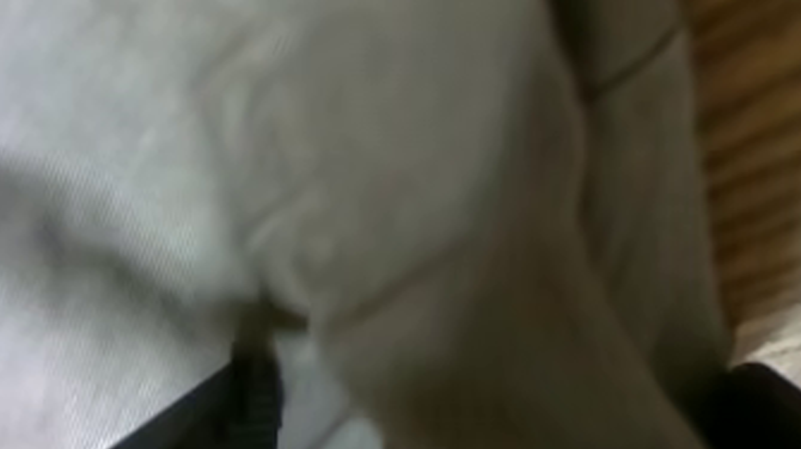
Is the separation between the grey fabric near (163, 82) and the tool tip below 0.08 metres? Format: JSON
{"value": true}

